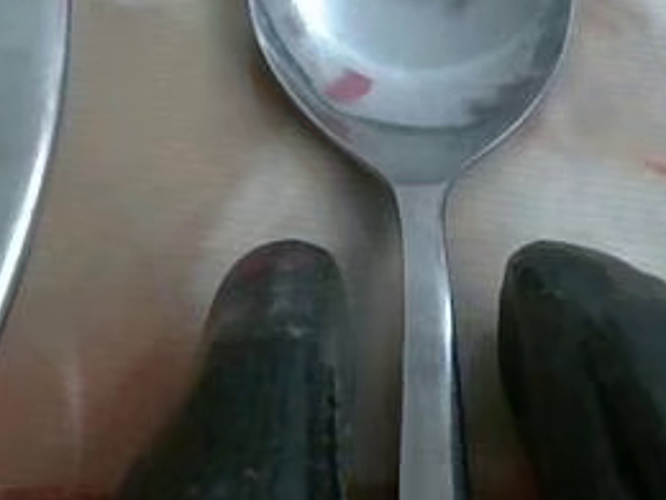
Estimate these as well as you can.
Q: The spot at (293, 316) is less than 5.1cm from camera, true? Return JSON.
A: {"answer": false}
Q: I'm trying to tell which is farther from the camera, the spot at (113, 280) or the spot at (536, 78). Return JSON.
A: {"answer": "spot at (536, 78)"}
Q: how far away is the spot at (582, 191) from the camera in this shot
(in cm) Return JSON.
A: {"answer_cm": 12.1}
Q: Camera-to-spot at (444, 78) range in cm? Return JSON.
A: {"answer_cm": 13.2}
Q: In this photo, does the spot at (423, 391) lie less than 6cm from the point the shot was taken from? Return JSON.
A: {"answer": false}
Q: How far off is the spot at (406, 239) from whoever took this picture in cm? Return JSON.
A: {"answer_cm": 11.7}
